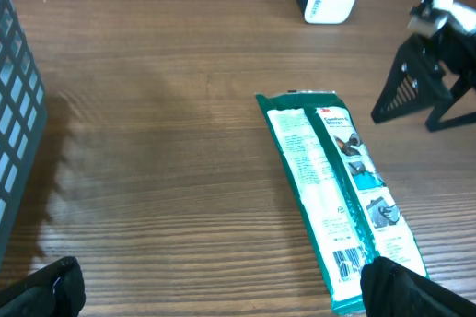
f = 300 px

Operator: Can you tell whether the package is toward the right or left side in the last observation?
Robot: right
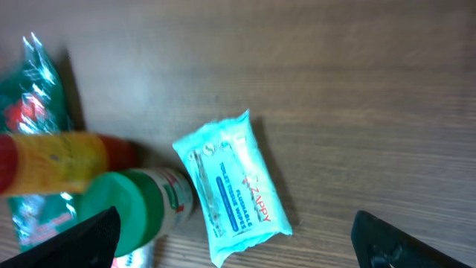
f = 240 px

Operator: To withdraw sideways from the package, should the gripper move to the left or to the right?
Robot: right
